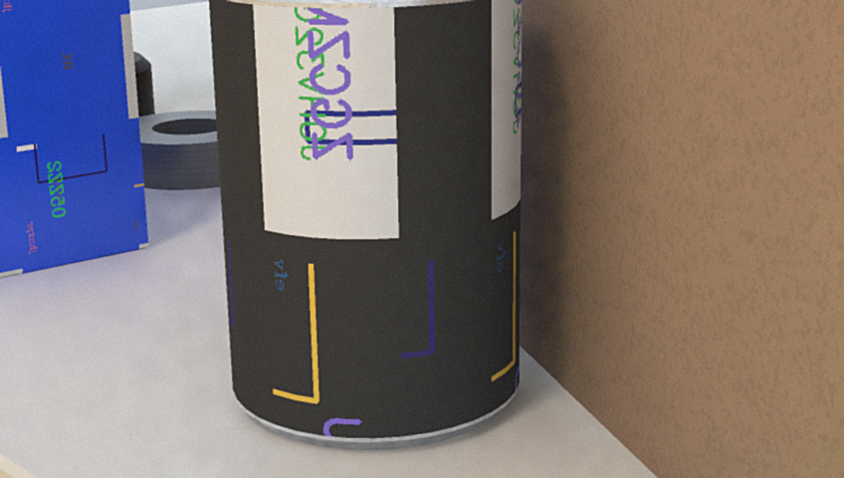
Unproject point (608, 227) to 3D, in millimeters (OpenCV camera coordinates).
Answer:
(44, -3, 320)

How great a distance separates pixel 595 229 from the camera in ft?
1.074

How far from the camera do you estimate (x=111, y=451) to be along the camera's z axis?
1.069 ft

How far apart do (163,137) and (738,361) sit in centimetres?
34.1

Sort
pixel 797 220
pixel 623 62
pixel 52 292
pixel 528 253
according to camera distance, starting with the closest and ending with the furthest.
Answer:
pixel 797 220 → pixel 623 62 → pixel 528 253 → pixel 52 292

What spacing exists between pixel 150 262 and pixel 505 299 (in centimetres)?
17.5

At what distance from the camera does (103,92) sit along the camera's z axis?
1.491 ft

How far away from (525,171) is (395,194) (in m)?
0.075

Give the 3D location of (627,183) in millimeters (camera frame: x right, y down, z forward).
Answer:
(46, -12, 308)

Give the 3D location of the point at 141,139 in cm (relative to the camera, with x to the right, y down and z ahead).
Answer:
(-11.4, -4.0, 55.5)

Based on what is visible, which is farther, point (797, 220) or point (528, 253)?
point (528, 253)

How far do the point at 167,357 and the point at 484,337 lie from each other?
0.342 ft

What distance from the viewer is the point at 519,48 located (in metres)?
0.320

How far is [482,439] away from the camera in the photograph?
32.9cm

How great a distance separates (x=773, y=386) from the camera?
0.256m

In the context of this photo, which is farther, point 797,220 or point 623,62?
point 623,62

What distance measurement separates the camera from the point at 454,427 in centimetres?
32.4

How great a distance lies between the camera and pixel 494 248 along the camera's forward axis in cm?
32.0

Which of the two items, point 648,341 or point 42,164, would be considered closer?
point 648,341

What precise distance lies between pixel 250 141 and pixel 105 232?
0.174 metres

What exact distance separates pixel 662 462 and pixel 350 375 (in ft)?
0.240

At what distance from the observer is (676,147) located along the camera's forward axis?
28.4cm

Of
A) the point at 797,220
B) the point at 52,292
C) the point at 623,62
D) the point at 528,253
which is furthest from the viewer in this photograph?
the point at 52,292
